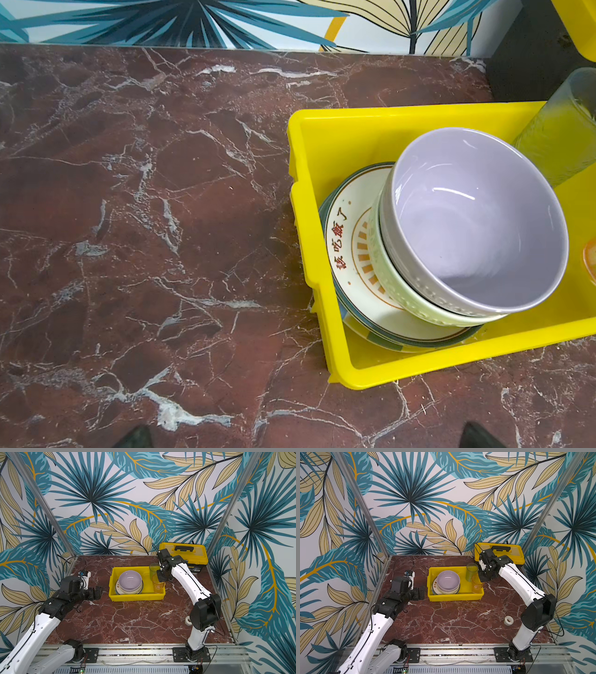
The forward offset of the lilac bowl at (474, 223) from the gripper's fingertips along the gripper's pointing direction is two hundred twenty-eight millimetres.
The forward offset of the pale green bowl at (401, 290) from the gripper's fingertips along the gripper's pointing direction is one hundred sixty-two millimetres.
